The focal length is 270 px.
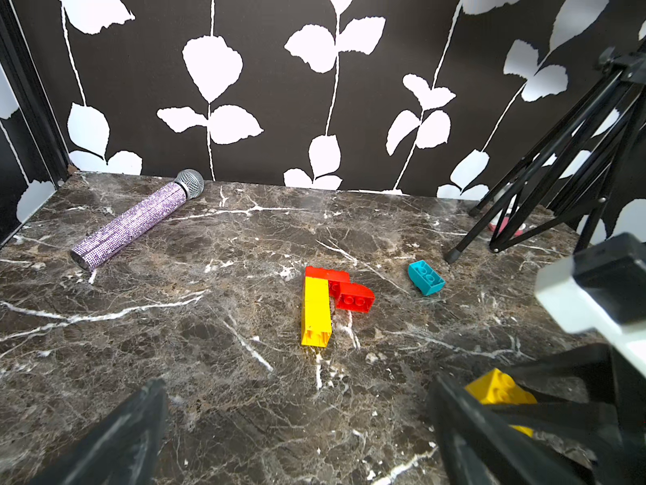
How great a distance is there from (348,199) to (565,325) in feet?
1.551

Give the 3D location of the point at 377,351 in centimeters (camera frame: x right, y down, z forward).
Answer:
(6.6, 12.7, 35.5)

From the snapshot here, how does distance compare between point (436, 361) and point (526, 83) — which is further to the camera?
point (526, 83)

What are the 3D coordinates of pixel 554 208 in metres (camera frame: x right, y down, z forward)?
(0.619, -0.088, 0.807)

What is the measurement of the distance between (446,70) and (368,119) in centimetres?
16.3

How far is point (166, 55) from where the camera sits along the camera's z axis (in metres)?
0.429

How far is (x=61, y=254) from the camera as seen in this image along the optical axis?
1.111ft

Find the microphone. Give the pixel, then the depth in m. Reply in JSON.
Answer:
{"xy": [131, 222], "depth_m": 0.366}

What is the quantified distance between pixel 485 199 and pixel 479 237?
81 mm

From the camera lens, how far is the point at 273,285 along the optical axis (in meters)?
0.390

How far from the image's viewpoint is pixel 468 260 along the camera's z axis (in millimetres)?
539

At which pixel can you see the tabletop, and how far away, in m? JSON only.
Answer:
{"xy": [164, 336], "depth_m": 0.299}

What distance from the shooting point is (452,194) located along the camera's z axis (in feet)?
2.426

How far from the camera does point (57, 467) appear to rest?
0.056 metres

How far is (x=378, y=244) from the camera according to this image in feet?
1.690

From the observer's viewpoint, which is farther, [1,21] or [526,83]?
[526,83]

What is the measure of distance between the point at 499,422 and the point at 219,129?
572mm

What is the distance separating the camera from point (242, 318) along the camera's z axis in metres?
0.341

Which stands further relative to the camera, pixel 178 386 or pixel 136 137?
pixel 136 137
